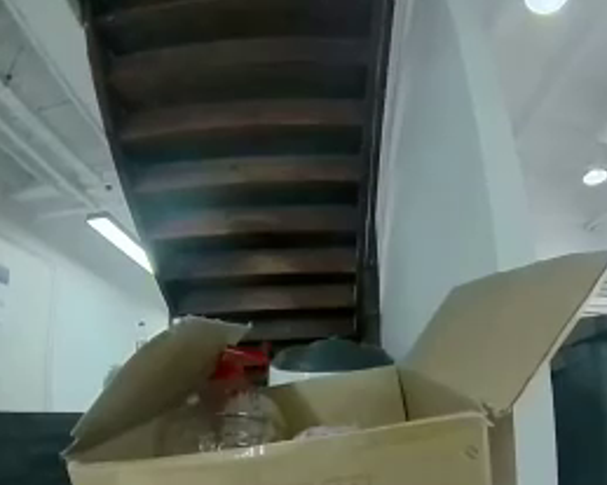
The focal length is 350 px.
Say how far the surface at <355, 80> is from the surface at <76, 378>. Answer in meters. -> 3.11 meters
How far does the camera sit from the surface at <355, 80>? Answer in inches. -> 66 inches
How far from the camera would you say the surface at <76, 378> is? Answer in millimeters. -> 2849 millimeters
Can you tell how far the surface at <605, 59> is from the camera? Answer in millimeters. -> 2101 millimeters
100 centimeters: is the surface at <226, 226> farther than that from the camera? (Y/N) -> Y
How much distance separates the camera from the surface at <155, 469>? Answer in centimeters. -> 33 centimeters
